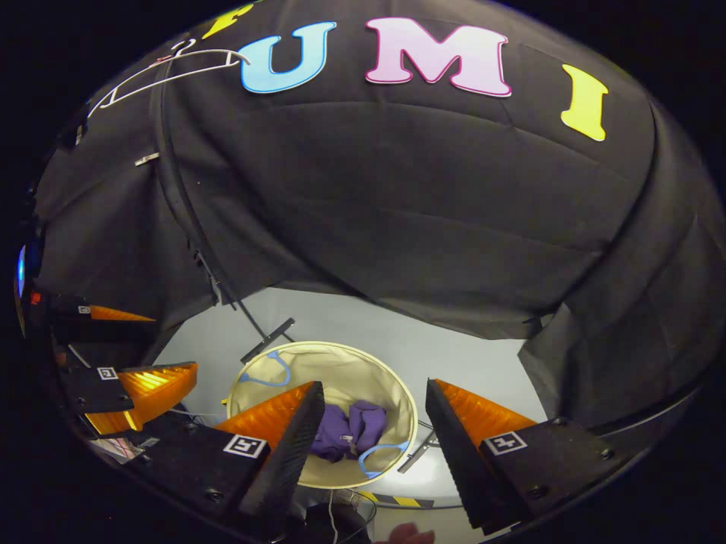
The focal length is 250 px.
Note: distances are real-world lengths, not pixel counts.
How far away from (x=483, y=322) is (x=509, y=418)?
848 millimetres

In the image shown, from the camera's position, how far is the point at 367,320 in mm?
914

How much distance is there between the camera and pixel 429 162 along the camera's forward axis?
1.724 ft

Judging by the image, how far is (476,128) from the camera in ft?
1.40

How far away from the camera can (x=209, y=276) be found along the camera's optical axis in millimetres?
1090

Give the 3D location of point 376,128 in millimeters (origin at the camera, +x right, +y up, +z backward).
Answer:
(28, 400, -494)

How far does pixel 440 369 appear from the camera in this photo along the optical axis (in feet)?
2.37

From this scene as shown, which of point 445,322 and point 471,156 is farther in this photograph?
point 445,322

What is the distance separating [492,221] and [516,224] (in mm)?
75

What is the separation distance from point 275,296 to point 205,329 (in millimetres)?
468

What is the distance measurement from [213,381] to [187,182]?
95.0 cm

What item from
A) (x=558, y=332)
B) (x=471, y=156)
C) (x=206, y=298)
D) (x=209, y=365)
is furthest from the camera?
(x=206, y=298)

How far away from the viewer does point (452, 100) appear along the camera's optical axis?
0.39 m

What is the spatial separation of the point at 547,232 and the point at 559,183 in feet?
0.59

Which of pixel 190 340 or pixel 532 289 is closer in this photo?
pixel 532 289

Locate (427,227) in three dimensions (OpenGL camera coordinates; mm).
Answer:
(184, 145, -664)

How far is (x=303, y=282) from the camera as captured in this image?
1.04 meters

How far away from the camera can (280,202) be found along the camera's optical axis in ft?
2.42

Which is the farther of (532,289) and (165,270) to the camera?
(165,270)

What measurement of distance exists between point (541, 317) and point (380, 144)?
908mm

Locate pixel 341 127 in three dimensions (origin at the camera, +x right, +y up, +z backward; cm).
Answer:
(-5.8, 41.8, -51.2)

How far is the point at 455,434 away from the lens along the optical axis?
3.07 inches

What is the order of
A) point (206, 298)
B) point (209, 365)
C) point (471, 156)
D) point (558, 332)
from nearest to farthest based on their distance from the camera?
point (471, 156)
point (558, 332)
point (209, 365)
point (206, 298)
